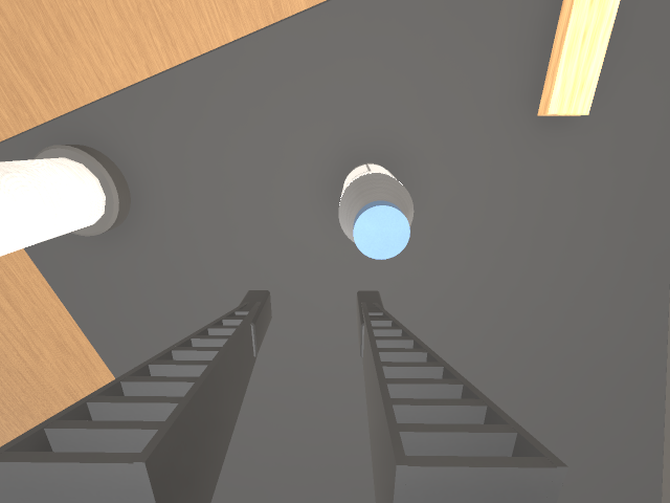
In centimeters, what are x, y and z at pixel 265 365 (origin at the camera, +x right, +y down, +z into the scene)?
(-8.8, 14.4, 38.4)

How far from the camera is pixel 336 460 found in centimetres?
43.7

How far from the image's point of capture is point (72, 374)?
1489mm

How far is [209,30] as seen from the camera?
0.951 metres

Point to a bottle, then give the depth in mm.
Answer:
(376, 218), 159 mm

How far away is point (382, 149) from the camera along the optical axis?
0.941 ft

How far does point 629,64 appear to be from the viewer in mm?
252

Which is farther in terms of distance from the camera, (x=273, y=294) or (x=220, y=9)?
(x=220, y=9)

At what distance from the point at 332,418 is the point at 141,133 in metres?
0.402

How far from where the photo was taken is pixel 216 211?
1.041 ft

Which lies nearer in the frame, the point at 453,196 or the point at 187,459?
the point at 187,459

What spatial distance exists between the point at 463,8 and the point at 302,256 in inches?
10.19

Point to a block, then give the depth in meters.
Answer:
[577,57], 0.238 meters

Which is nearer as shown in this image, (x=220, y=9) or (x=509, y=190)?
(x=509, y=190)

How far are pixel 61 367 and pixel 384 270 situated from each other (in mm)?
1877

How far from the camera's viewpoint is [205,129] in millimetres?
290

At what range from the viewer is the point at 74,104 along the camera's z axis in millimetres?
1050

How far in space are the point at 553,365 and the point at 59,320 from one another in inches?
72.00

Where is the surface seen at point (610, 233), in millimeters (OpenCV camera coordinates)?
(274, -18, 302)
